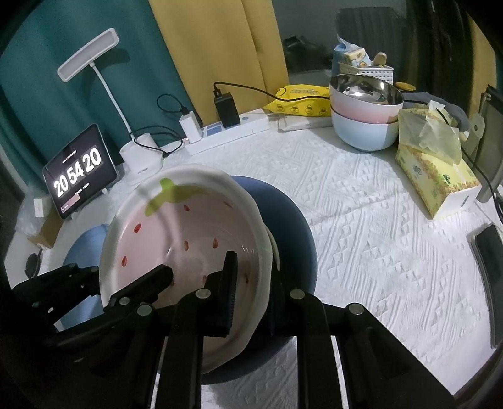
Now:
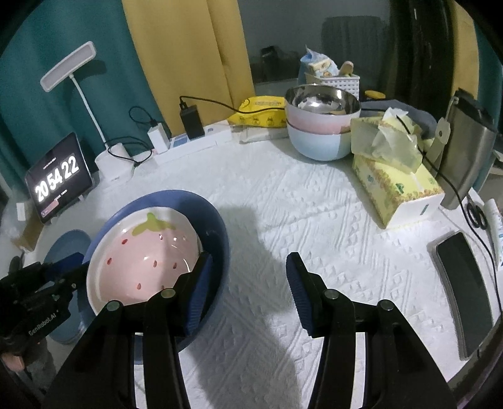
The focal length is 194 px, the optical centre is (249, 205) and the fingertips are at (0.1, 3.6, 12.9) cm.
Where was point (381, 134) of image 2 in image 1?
[428, 126]
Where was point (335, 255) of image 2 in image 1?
[391, 245]
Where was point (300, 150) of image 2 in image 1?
[345, 139]
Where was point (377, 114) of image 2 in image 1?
[417, 106]
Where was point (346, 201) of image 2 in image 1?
[395, 191]
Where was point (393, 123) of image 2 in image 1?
[436, 115]
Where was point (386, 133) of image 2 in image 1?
[432, 124]
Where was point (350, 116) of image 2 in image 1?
[396, 106]
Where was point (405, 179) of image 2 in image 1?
[449, 170]
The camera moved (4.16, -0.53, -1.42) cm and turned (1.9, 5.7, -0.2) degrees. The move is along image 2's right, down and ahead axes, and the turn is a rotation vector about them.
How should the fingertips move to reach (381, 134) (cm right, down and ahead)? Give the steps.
Match in image 1: (428, 126)
Lens distortion: too large to triangulate
Depth: about 17.1 cm
Right of the camera: about 15.0 cm
Down from the camera: about -8.0 cm
From the fingertips = (right, down, depth) - fingertips = (15.0, -8.0, 17.1) - (0.1, 3.6, 12.9) = (14.9, -11.6, 4.2) cm
Would the fingertips close on that exact spot? no
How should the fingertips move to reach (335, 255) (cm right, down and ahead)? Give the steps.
Match in image 1: (391, 245)
Lens distortion: too large to triangulate
Depth: about 18.9 cm
Right of the camera: about 9.3 cm
Down from the camera: about 5.4 cm
From the fingertips = (right, down, depth) - fingertips = (9.3, 5.4, 18.9) - (0.1, 3.6, 12.9) = (9.2, 1.8, 6.0) cm
Would the fingertips close on that exact spot? no
